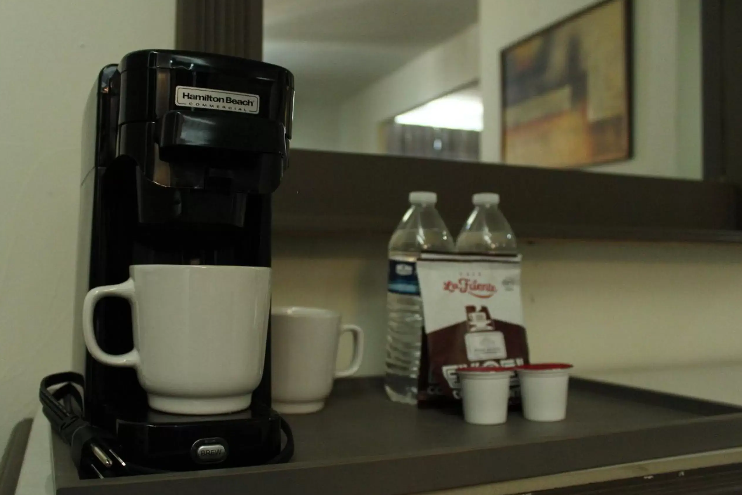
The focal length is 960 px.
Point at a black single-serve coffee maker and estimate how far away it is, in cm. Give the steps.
Pixel: (177, 211)
Opposite edges: (160, 467), (188, 53)
Span in the image = sqrt((188 - 160)**2 + (467 - 53)**2) = 415 px
True span ~ 26.5 cm
Depth = focal length * true span / span in the image = 960 * 26.5 / 415 = 61.3 cm
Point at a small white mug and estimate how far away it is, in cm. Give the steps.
Pixel: (192, 333)
Opposite edges: (82, 309), (264, 351)
Span in the image = sqrt((264 - 82)**2 + (351 - 309)**2) = 187 px
True span ~ 11.9 cm
Depth = focal length * true span / span in the image = 960 * 11.9 / 187 = 61.1 cm
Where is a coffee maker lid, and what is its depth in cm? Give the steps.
Pixel: (203, 63)
Opposite edges: (124, 56), (290, 72)
Span in the image = sqrt((290 - 124)**2 + (72 - 56)**2) = 167 px
True span ~ 10.4 cm
Depth = focal length * true span / span in the image = 960 * 10.4 / 167 = 59.8 cm
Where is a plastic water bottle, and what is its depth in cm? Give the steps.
Pixel: (408, 291)
Opposite edges: (395, 400), (424, 191)
Span in the image = sqrt((424 - 395)**2 + (400 - 191)**2) = 211 px
True span ~ 19.8 cm
Depth = focal length * true span / span in the image = 960 * 19.8 / 211 = 90.1 cm
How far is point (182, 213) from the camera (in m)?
0.61
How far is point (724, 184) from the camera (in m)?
1.22
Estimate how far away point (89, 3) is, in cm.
89.0
